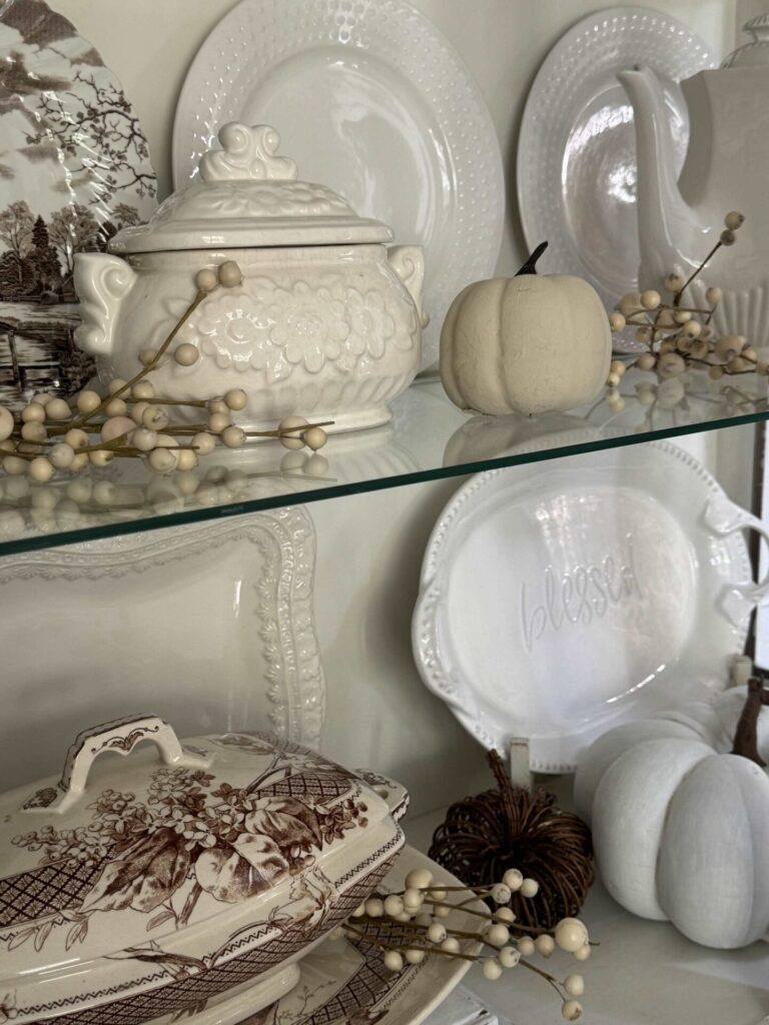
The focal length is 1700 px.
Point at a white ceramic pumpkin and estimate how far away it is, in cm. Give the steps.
Location: (526, 344)
Edge pixels: (442, 358), (608, 328)
Apparent size = √((608 - 442)² + (358 - 328)²) = 169 px
Physical size ≈ 11.9 cm
Depth = focal length × physical size / apparent size = 1700 × 11.9 / 169 = 119.7 cm
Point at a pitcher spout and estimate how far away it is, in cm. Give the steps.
Location: (658, 180)
Edge pixels: (642, 68), (669, 272)
Apparent size = √((669 - 642)² + (272 - 68)²) = 206 px
Physical size ≈ 17.1 cm
Depth = focal length × physical size / apparent size = 1700 × 17.1 / 206 = 141.1 cm
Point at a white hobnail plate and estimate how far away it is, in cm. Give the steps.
Location: (597, 140)
Edge pixels: (564, 271), (630, 7)
Apparent size = √((630 - 564)² + (271 - 7)²) = 272 px
Physical size ≈ 24.9 cm
Depth = focal length × physical size / apparent size = 1700 × 24.9 / 272 = 155.6 cm
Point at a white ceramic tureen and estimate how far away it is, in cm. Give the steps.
Location: (284, 301)
Edge pixels: (78, 255), (420, 332)
Apparent size = √((420 - 78)² + (332 - 255)²) = 351 px
Physical size ≈ 22.7 cm
Depth = focal length × physical size / apparent size = 1700 × 22.7 / 351 = 109.9 cm
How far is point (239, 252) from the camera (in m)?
1.09
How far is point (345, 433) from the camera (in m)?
1.17
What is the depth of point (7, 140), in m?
1.18
